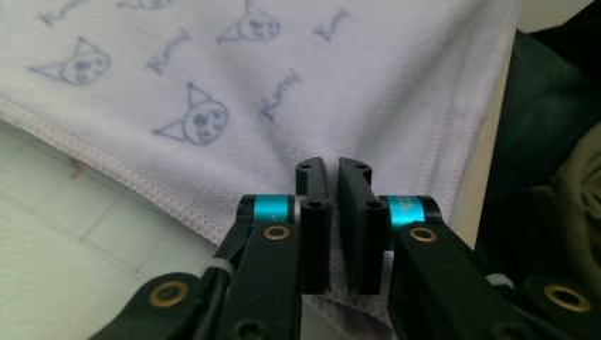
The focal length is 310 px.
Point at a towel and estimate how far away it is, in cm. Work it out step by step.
Position in the image: (213, 85)
Opposite edges: (10, 121), (479, 121)
Apparent size = 479 - 10 = 469 px
Real size ≈ 18.5 cm
Depth = focal length × real size / apparent size = 310 × 18.5 / 469 = 12.2 cm
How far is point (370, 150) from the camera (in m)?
0.128
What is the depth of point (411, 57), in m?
0.157
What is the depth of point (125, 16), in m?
0.145
